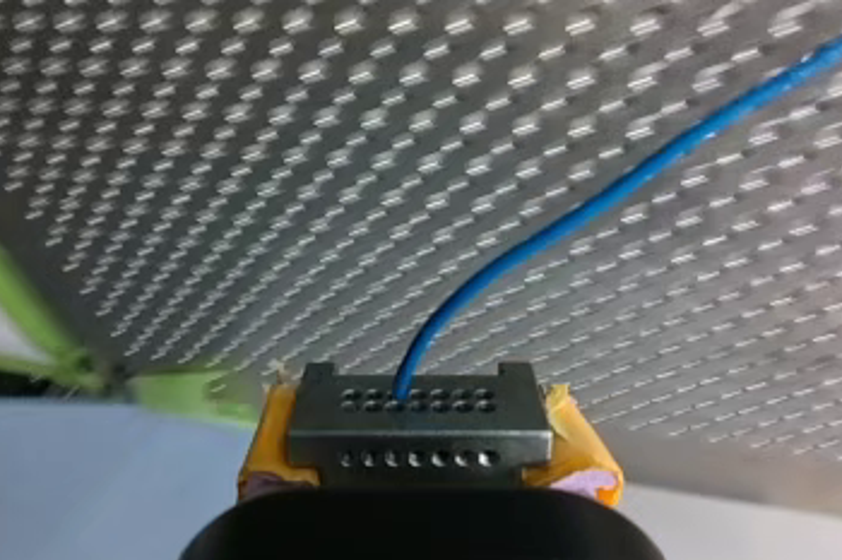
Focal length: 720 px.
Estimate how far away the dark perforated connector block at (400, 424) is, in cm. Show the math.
Physical size ≈ 4.0 cm
Edges: (292, 424), (547, 424)
Apparent size = 547 - 292 = 255 px
Distance = focal length × physical size / apparent size = 720 × 4.0 / 255 = 11.3 cm
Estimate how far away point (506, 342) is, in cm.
36.8
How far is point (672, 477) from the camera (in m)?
0.420
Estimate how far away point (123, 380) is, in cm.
51.4
